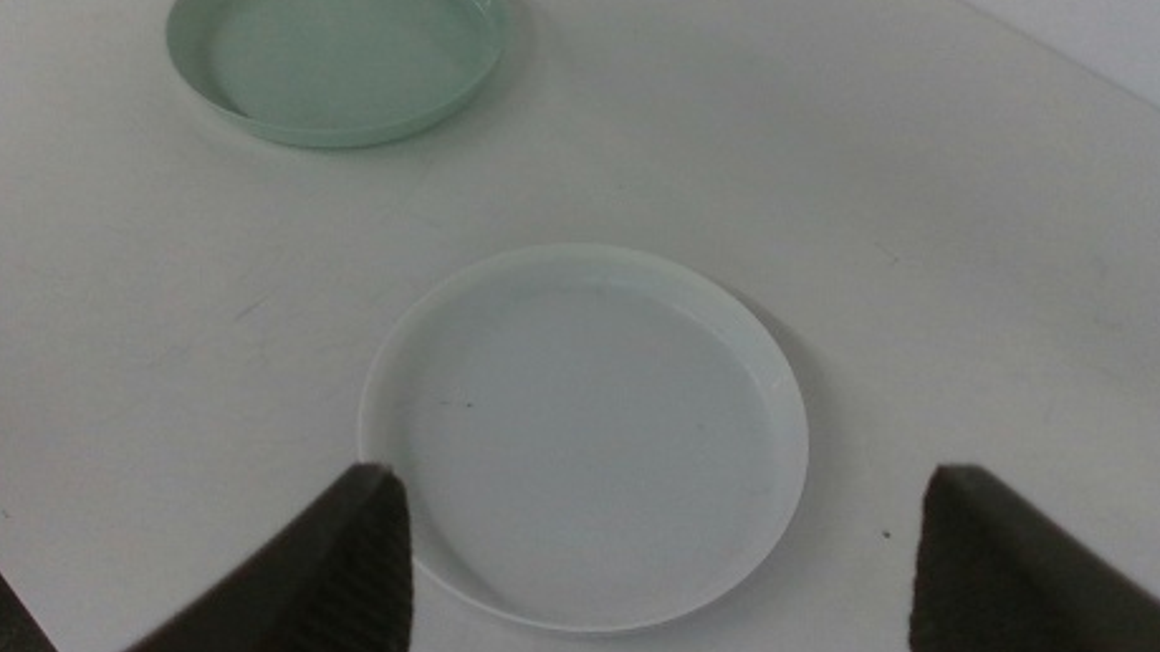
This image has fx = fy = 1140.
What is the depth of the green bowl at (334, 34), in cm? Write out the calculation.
Actual span ≈ 18.6 cm
Edge pixels: (168, 37), (511, 37)
Span in pixels = 511 − 168 = 343 px
Distance from the camera = focal length × actual span ÷ span in pixels = 1140 × 18.6 ÷ 343 = 61.8 cm
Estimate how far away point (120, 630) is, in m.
0.423
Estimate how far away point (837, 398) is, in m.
0.505
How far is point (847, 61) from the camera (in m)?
0.657
